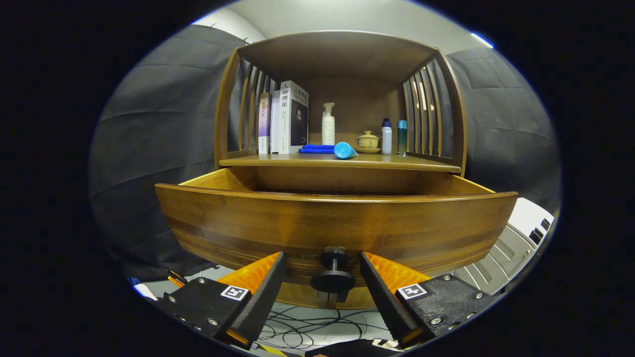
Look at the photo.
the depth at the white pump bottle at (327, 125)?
approx. 49.6 cm
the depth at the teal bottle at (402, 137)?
approx. 48.8 cm
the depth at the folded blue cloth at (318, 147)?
approx. 47.5 cm
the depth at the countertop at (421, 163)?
approx. 28.4 cm
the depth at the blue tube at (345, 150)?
approx. 28.3 cm
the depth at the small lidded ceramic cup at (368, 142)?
approx. 47.5 cm
